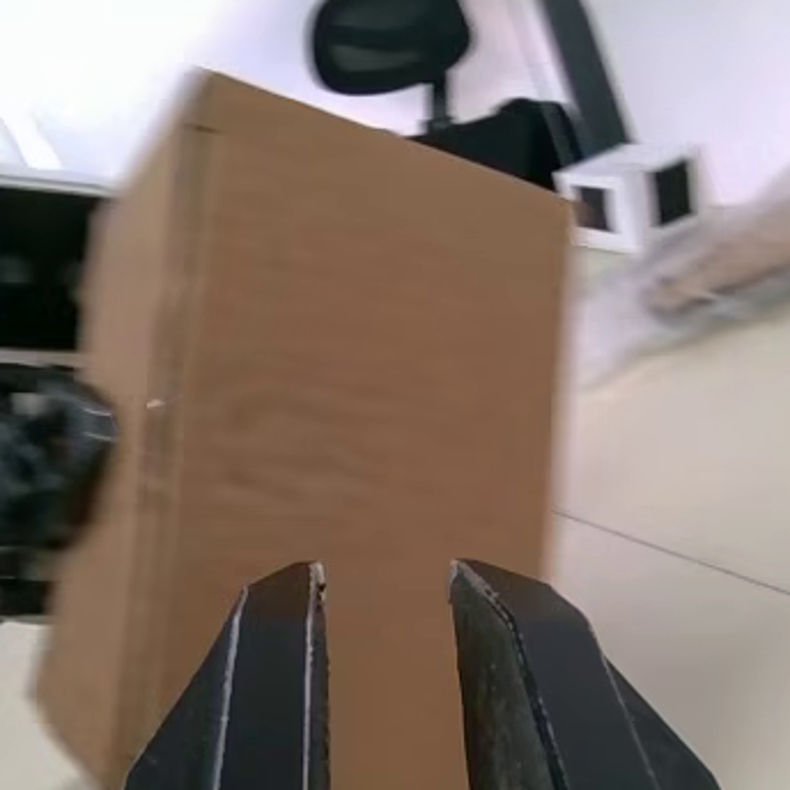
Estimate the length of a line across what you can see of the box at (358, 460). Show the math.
Physical size ≈ 7.3 cm
Edge pixels: (121, 430), (551, 486)
Size in pixels = sqrt((551 - 121)^2 + (486 - 430)^2) = 434 px
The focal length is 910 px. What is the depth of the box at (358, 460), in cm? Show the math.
Depth = focal length * physical size / size in pixels = 910 * 7.3 / 434 = 15.3 cm
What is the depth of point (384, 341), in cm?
14.1
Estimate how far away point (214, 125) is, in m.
0.13
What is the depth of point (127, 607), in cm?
13.5
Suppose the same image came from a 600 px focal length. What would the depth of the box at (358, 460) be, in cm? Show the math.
Depth = focal length * physical size / size in pixels = 600 * 7.3 / 434 = 10.1 cm
